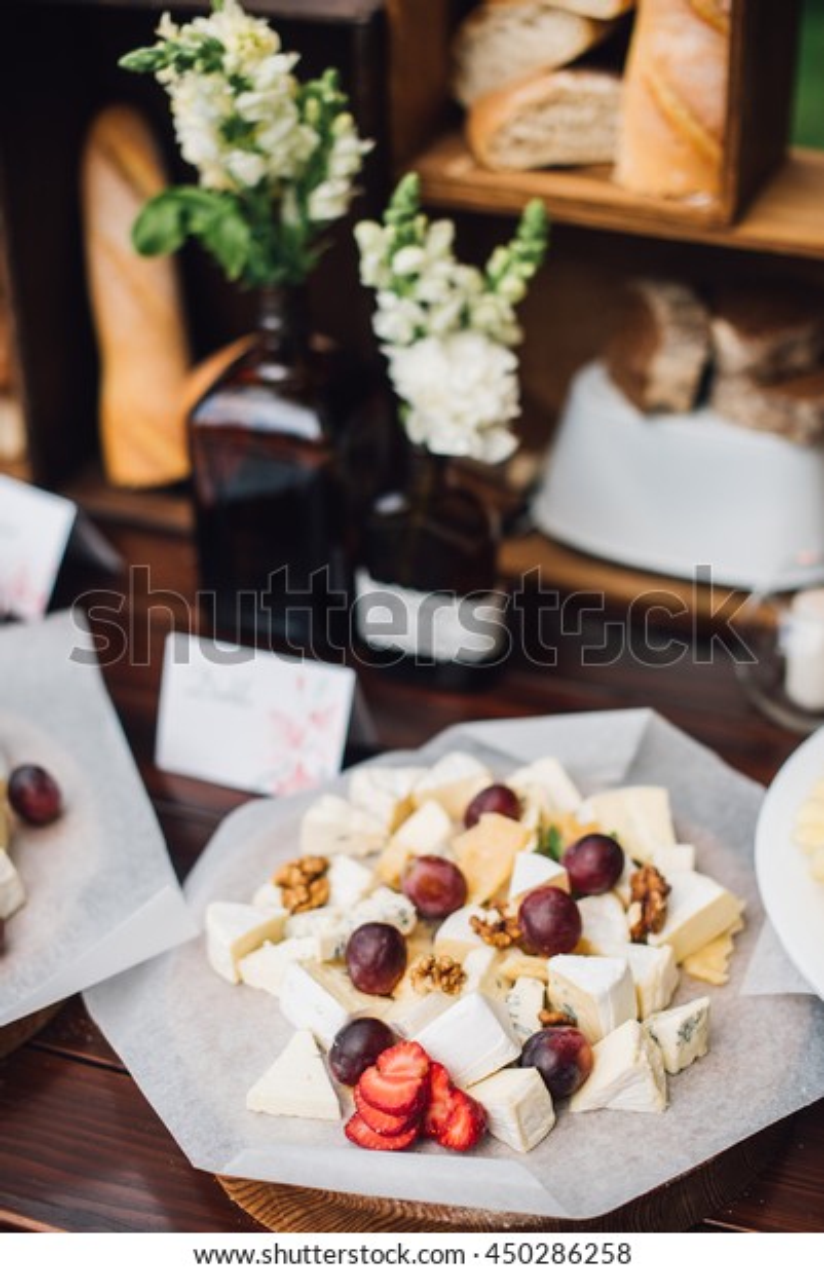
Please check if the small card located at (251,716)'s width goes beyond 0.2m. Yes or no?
no
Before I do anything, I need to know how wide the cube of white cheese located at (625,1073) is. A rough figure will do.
Close to 0.04m.
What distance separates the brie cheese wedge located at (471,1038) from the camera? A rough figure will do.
Roughly 0.96m from the viewpoint.
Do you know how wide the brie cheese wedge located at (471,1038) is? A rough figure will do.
0.04m, roughly.
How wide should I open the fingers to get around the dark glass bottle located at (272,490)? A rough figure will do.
Somewhere near 0.08m.
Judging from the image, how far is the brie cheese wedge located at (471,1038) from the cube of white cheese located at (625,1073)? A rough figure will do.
Roughly 0.07m.
